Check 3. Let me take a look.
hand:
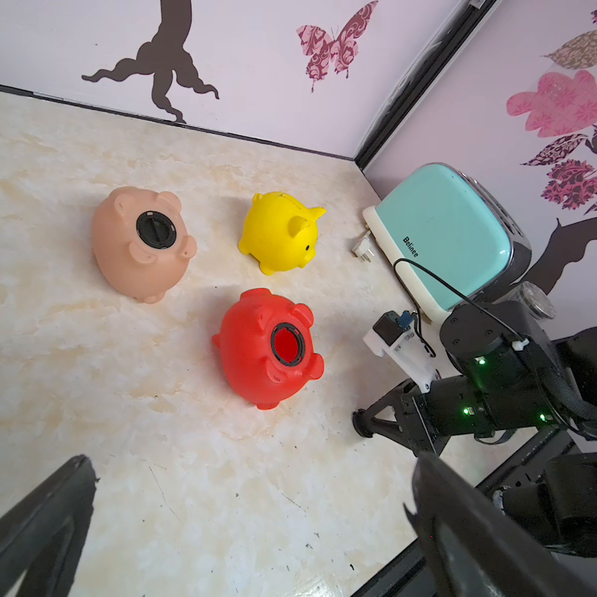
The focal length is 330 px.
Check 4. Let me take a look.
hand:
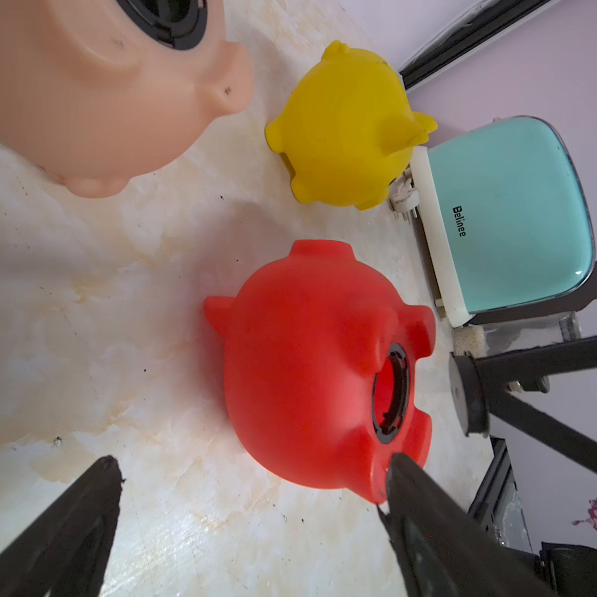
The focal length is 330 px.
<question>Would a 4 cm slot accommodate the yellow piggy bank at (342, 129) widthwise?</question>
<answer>nope</answer>
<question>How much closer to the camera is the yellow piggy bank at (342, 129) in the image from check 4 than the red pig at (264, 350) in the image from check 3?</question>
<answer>7.8 cm</answer>
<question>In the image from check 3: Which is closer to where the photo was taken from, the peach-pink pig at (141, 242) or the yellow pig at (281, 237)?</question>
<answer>the peach-pink pig</answer>
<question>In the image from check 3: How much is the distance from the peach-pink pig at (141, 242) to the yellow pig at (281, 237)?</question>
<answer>approximately 20.6 cm</answer>
